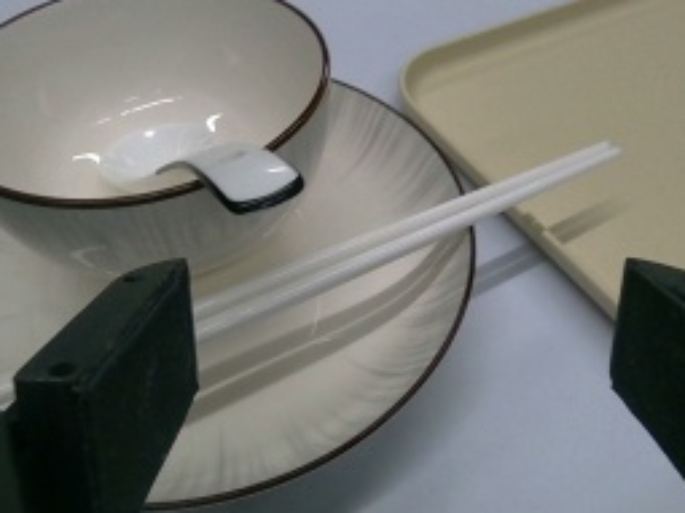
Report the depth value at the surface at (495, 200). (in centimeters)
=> About 19.7 cm.
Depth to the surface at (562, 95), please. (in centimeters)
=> About 27.9 cm.
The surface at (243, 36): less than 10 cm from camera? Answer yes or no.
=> No.
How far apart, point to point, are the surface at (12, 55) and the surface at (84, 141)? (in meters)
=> About 0.034 m.
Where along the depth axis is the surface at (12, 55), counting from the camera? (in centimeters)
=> About 19.1 cm.
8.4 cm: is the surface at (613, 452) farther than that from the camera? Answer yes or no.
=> Yes.
